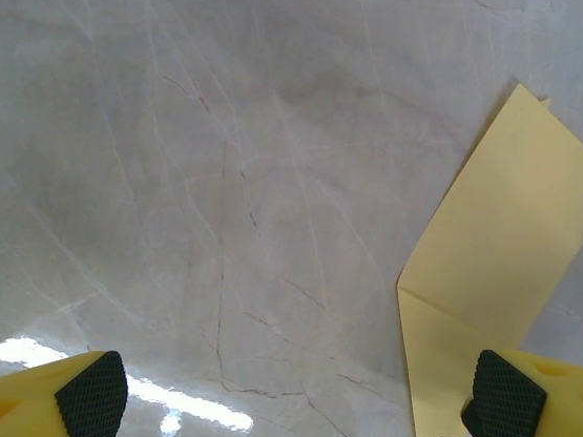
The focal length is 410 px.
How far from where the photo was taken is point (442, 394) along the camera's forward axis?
0.202 metres

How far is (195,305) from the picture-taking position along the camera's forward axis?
0.133 m

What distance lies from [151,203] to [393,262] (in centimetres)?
9.6

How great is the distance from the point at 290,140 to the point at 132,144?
0.048m

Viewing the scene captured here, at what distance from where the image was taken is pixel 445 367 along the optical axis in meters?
0.198

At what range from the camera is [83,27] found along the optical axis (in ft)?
0.333

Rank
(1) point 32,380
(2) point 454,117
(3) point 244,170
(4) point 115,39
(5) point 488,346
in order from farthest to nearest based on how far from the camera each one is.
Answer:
(5) point 488,346 > (2) point 454,117 > (3) point 244,170 > (4) point 115,39 > (1) point 32,380

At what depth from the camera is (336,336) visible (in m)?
0.162

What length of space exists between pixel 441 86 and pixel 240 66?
0.261 feet

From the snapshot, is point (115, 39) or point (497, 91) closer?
point (115, 39)

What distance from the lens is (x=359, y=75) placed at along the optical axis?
138mm

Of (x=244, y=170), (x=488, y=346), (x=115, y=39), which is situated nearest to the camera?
(x=115, y=39)

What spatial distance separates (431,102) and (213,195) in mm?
89

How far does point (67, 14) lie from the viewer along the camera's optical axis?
0.100m

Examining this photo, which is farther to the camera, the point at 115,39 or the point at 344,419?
the point at 344,419

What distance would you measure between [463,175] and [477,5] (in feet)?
0.213

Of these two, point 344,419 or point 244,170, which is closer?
point 244,170

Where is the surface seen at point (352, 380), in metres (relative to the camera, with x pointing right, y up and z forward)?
(0.026, -0.068, 0.172)

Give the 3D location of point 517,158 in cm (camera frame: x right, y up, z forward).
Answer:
(10.2, 2.7, 18.3)

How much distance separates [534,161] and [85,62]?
0.609ft

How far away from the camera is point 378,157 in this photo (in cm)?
15.0

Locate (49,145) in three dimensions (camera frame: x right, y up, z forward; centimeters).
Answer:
(-6.2, 1.9, 10.5)

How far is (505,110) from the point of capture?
17.2cm
